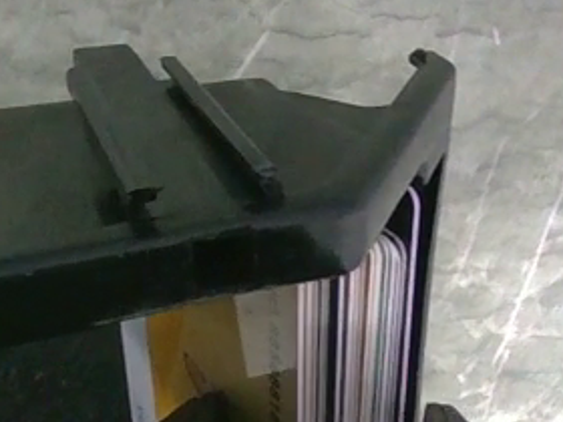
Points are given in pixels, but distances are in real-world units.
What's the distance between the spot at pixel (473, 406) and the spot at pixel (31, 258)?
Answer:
0.177 m
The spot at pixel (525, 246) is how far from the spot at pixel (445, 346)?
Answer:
0.033 m
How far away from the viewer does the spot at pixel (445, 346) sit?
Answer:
0.225 m
